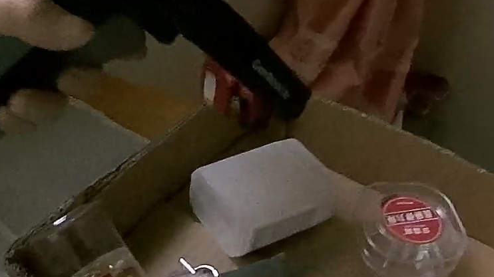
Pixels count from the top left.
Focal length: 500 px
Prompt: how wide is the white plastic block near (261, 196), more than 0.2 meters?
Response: nope

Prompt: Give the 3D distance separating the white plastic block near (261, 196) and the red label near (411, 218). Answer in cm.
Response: roughly 10.0 centimeters

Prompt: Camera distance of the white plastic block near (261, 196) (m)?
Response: roughly 0.315 meters

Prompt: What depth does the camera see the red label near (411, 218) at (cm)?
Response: roughly 31.8 centimeters

